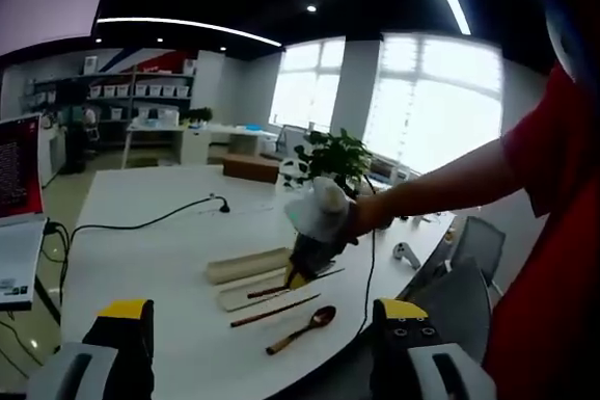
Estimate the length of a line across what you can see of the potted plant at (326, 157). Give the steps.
Real size ≈ 42.5 cm
Opposite edges: (294, 149), (368, 168)
Size in the image = √((368 − 294)² + (168 − 149)²) = 76 px
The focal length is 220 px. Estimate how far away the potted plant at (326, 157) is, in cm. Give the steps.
Distance from the camera = focal length × real size / size in the image = 220 × 42.5 / 76 = 123.0 cm
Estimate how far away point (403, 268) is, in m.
0.628
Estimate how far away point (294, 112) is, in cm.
404.2
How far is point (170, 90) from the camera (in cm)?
450.1
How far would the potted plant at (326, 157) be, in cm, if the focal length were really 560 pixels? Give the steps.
Distance from the camera = focal length × real size / size in the image = 560 × 42.5 / 76 = 313.2 cm
